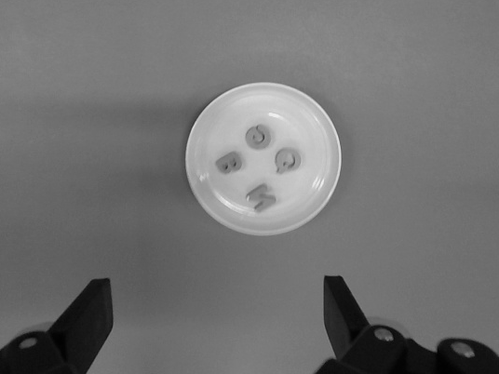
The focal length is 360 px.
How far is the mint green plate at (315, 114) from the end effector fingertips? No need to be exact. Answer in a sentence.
The Euclidean distance from the gripper fingertips to the mint green plate at (315, 114) is 327 millimeters.
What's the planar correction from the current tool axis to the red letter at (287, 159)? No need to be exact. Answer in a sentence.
Along its own axes, the gripper should go toward the red letter at (287, 159) by 74 millimeters to the right and 14 millimeters up.
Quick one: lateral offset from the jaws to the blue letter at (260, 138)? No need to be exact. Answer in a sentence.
For the fingers to line up with the blue letter at (260, 138), the hand should shift 38 millimeters to the right.
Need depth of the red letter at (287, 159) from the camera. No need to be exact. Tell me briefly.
The red letter at (287, 159) sits 476 millimeters from the camera.
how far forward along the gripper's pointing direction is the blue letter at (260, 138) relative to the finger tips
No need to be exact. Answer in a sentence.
The along-axis distance from the fingertips to the blue letter at (260, 138) works out to 316 millimeters.
